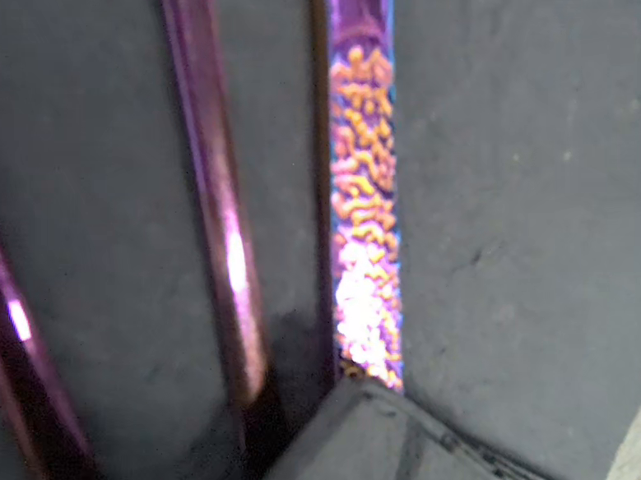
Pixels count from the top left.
> what depth is the surface at x=449, y=176 at
Measure in mm.
85 mm
> need distance the surface at x=467, y=242 to the knife at pixel x=361, y=182
Measure in mm.
24 mm
> Which one's nearer, the surface at x=545, y=301 or the knife at pixel x=361, y=182?
the knife at pixel x=361, y=182
> From this vantage point, how far off is the surface at x=402, y=67, in mm?
77 mm
> what depth is the surface at x=542, y=135 at
Measure in mm.
91 mm
> am i right that the surface at x=467, y=242 is further from camera than the surface at x=228, y=219
Write 1 for yes and 0 for no.
1
> I need to know: is the surface at x=144, y=452 over 100 mm from the camera? Write 1 for yes and 0 for no.
0
> What is the distance between the surface at x=402, y=67 and the surface at x=144, y=452, measured point to point, in mm?
60 mm
